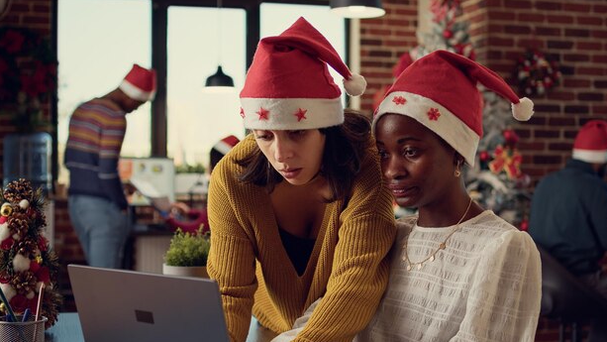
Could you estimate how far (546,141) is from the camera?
4.87 m

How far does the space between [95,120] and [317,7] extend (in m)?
2.75

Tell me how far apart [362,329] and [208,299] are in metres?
0.45

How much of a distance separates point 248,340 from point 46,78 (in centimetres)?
407

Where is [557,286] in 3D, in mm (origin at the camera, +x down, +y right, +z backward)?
(518, 1138, -3768)

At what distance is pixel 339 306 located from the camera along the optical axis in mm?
1559

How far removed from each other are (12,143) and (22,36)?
28.4 inches

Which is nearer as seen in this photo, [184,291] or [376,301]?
[184,291]

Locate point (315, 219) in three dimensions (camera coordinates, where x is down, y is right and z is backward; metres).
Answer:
(0.11, 0.03, -1.85)

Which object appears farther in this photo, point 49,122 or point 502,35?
point 49,122

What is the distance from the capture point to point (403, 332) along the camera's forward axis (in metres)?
1.58

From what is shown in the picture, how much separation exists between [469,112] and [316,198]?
42 centimetres

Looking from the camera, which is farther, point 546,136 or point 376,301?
point 546,136

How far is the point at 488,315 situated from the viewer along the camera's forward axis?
1400mm

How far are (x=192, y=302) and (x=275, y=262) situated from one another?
505mm

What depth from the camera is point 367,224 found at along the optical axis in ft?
5.44

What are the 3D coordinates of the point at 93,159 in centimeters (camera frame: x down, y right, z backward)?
(-7, -118, -473)

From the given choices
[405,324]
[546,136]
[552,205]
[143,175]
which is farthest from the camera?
[143,175]

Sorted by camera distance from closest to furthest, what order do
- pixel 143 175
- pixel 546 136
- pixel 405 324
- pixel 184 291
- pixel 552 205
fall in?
1. pixel 184 291
2. pixel 405 324
3. pixel 552 205
4. pixel 546 136
5. pixel 143 175

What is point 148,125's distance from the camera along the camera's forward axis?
653 cm

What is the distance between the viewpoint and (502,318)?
140cm

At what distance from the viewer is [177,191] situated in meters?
6.26

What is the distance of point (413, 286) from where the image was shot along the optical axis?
1.59m
